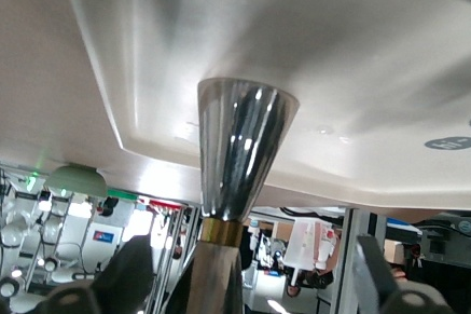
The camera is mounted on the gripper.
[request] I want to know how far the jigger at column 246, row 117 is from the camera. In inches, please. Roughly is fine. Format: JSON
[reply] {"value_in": 6}
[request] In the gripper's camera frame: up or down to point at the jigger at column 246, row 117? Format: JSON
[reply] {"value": "up"}
